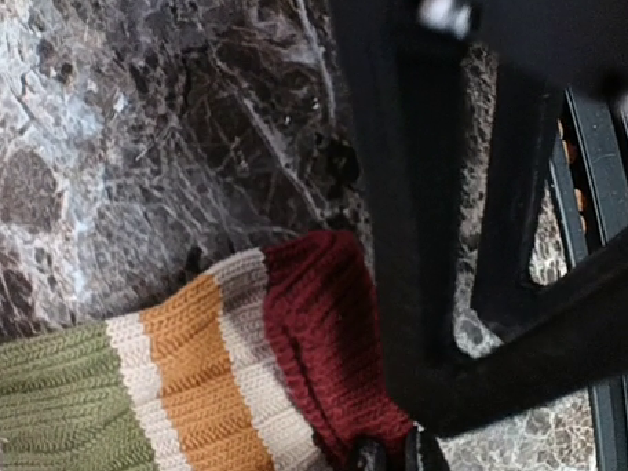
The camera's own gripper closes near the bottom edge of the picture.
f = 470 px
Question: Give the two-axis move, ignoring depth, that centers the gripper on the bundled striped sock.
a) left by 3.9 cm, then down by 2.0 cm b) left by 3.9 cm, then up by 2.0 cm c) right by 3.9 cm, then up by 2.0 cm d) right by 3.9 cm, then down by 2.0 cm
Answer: b)

